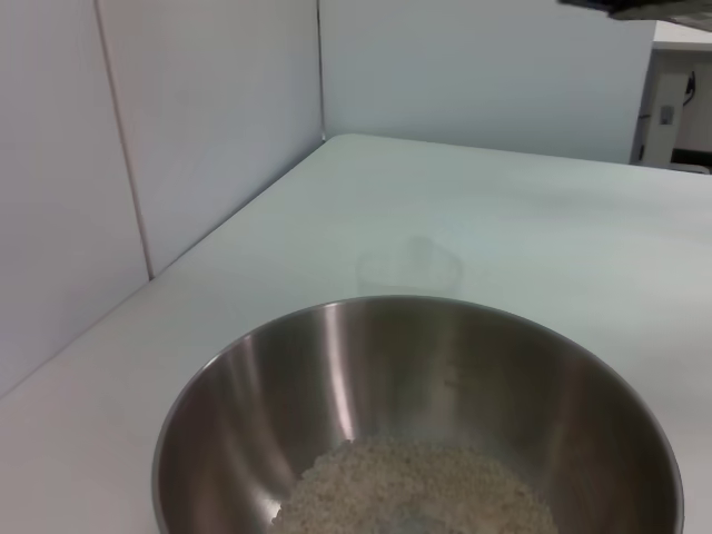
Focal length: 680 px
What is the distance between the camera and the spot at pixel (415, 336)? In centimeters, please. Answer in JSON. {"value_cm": 41.4}
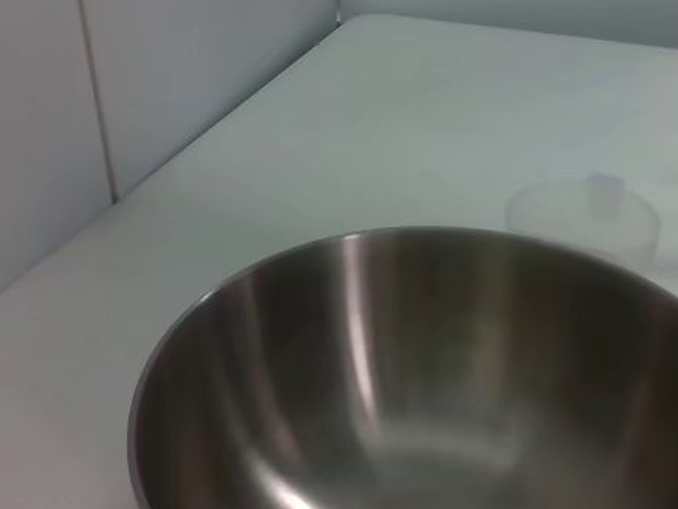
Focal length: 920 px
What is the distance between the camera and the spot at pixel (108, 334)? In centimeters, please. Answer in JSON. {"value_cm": 50.1}
